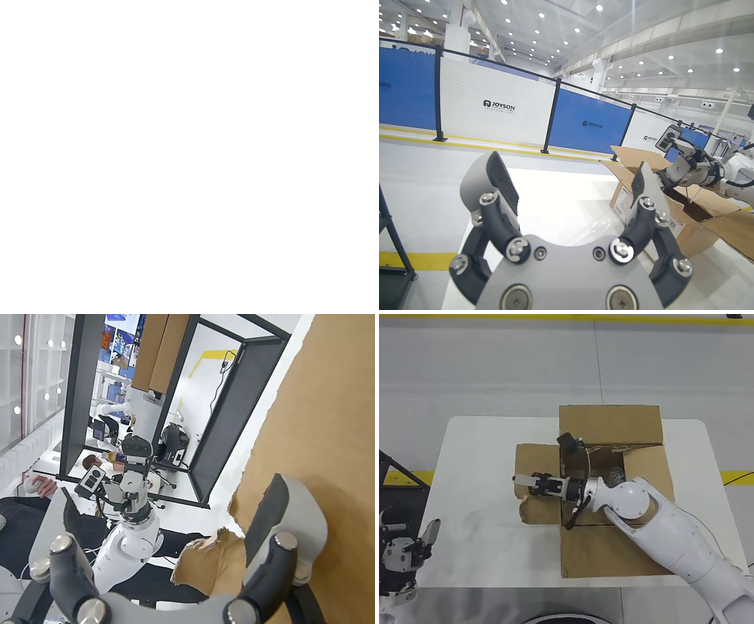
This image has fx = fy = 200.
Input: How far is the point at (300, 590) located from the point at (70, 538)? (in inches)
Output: 3.7 inches
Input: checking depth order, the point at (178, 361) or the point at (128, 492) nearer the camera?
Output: The point at (128, 492)
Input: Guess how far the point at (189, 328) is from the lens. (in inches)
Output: 25.6 inches
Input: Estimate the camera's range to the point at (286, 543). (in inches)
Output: 2.9 inches
